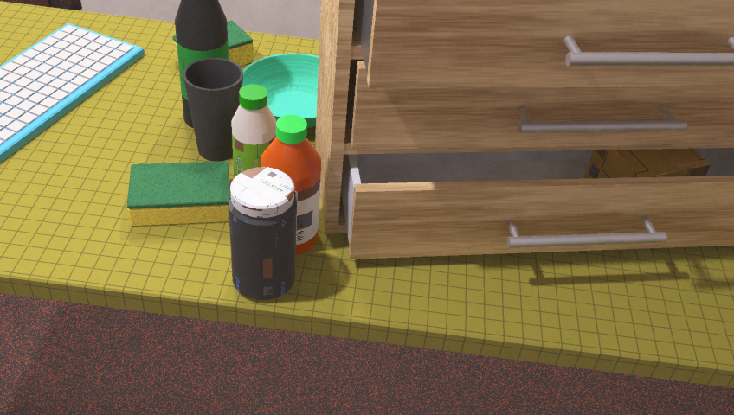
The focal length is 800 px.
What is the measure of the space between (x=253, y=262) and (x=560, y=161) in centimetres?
42.8

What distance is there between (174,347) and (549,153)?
924mm

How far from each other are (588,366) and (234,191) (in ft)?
1.288

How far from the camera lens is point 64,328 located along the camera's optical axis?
159.7 cm

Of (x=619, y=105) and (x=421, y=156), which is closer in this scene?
(x=619, y=105)

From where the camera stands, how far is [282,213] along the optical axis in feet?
2.407

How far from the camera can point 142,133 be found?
0.988 meters

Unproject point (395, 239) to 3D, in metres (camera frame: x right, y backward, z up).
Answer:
(0.030, -0.822, -0.034)

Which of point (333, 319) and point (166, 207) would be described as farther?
point (166, 207)

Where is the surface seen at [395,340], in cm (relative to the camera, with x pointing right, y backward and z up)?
(2.8, -80.5, -13.4)

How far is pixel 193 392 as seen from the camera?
1.510 m

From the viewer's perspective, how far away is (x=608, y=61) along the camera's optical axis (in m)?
0.641

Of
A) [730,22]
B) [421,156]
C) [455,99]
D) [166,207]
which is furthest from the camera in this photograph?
[421,156]

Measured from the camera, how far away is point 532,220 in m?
0.829

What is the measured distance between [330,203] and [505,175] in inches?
9.22

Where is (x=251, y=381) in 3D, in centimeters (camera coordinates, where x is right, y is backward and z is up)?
(-22.3, -153.9, -33.7)

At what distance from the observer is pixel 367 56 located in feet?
2.254

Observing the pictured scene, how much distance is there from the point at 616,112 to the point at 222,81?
449 mm

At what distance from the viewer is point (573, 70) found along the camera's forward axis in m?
0.685

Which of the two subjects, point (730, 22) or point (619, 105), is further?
point (619, 105)

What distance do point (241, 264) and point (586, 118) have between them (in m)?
0.372

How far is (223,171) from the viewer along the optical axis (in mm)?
897

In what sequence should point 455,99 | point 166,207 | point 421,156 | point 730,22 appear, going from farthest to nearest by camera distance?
point 421,156 > point 166,207 > point 455,99 > point 730,22
